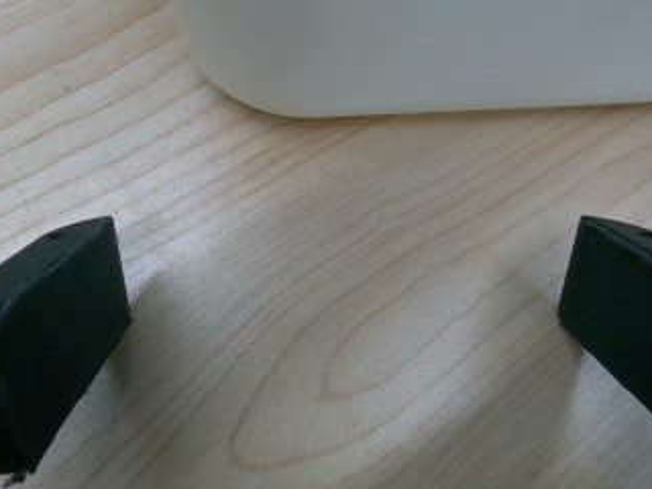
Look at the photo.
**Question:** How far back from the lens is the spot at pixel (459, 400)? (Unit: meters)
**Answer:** It's 0.105m away.

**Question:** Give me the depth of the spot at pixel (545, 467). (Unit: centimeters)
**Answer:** It's about 10.1cm away.

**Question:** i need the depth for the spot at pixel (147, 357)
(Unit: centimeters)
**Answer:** That's 10.1cm.

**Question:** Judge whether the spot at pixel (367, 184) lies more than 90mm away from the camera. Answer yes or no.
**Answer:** yes

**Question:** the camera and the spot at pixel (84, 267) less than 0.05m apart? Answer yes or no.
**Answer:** no

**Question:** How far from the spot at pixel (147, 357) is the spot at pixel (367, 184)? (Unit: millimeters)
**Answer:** 71mm

